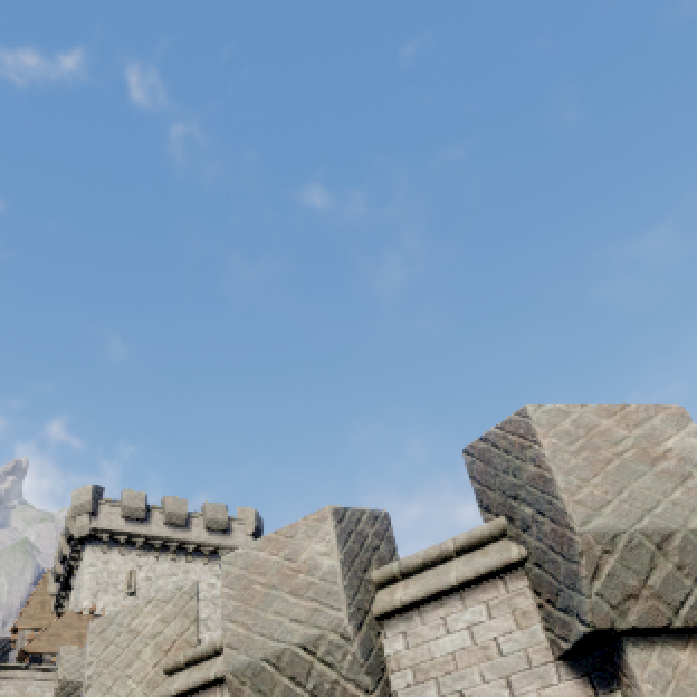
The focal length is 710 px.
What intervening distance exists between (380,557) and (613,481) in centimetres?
233

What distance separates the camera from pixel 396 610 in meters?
5.85

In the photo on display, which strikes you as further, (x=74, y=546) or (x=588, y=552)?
(x=74, y=546)

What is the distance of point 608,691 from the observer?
15.5 feet

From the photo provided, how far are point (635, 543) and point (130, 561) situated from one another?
37.7 meters

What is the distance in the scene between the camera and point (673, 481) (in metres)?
5.43

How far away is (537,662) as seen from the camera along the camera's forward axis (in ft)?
16.7

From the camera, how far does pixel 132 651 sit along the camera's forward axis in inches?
280

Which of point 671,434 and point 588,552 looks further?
point 671,434

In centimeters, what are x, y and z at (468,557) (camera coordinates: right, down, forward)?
(98, 183, 593)

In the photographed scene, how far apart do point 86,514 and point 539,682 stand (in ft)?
124

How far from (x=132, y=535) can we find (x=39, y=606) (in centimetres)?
1427

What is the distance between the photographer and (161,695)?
6682mm

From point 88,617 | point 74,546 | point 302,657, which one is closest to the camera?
point 302,657

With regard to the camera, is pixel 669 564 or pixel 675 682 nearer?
pixel 675 682

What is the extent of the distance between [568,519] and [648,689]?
117 cm

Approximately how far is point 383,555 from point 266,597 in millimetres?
1257

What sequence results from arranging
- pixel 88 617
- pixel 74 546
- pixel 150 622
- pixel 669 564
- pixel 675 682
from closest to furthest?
pixel 675 682 → pixel 669 564 → pixel 150 622 → pixel 88 617 → pixel 74 546

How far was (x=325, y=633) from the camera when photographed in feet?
18.3

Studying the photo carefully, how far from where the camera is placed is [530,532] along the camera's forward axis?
550 cm

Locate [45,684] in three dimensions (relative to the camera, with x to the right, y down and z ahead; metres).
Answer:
(-9.54, 10.81, 20.18)

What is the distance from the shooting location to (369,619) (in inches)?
229

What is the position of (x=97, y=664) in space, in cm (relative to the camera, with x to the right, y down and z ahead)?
(-268, 345, 693)
